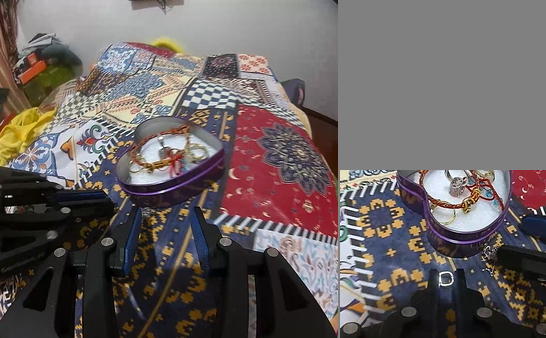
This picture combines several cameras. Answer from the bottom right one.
The purple heart-shaped tin at (466, 238) sits 12.3 centimeters from the camera.
From where the picture was taken, the point at (346, 231) is about 14.3 centimeters away.
The scene depth at the point at (474, 284) is 13.6 centimeters.
As the crow flies, the purple heart-shaped tin at (466, 238) to the point at (388, 249) is 6.0 centimeters.
When the point at (540, 330) and the point at (448, 195) are compared by camera distance, the farther is the point at (448, 195).
The camera is separated from the point at (388, 249) by 14.2 centimeters.
